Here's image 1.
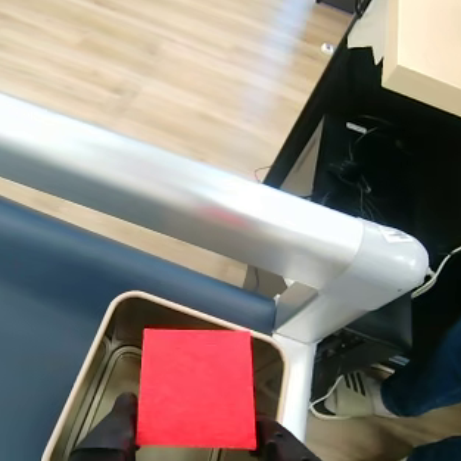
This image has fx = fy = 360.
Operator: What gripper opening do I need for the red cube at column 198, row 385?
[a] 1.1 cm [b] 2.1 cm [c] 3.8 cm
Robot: c
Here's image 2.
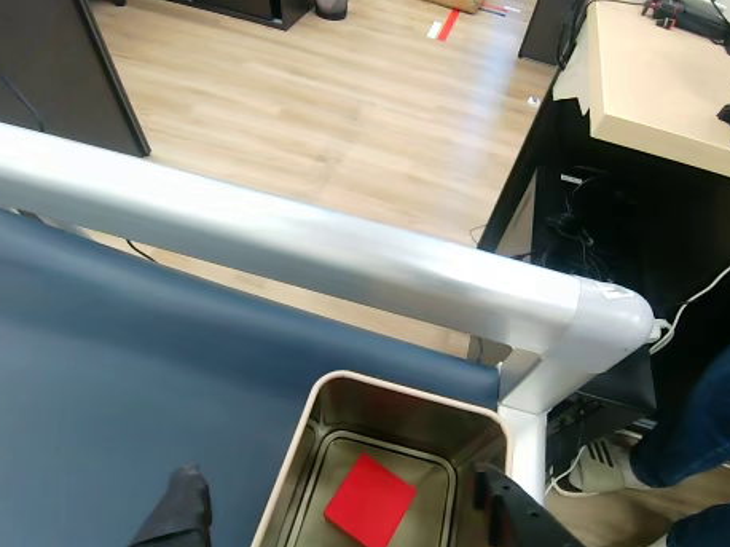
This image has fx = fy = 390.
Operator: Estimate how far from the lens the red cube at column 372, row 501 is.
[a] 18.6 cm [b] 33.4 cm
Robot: a
